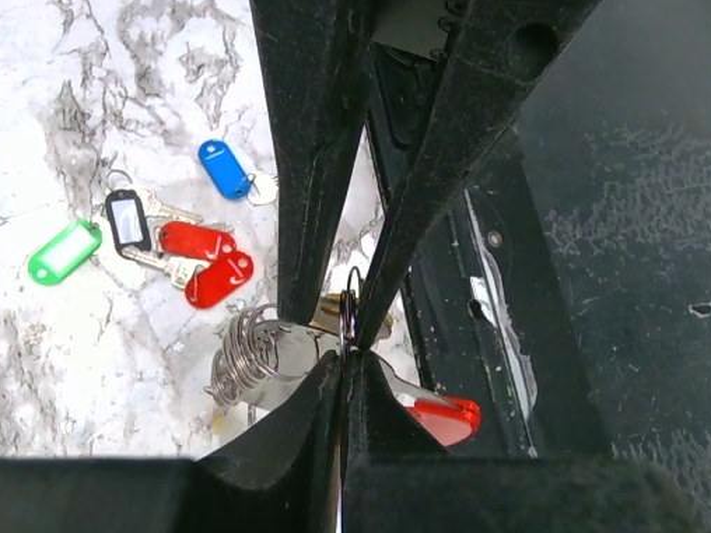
- From where this photo was taken, how far away is the spot at pixel [79, 364]?
- I'd estimate 12.5 inches.
- From where this photo was taken, how far away is the spot at pixel [83, 442]?
- I'd estimate 12.0 inches.
- From where this photo was taken, how far away is the spot at pixel [365, 323]?
- I'd estimate 5.1 inches.
- From where this photo was taken, how far away is the spot at pixel [72, 143]?
- I'd estimate 14.4 inches.
- From where this photo was taken, how far away is the spot at pixel [163, 155]?
- I'd estimate 14.9 inches.
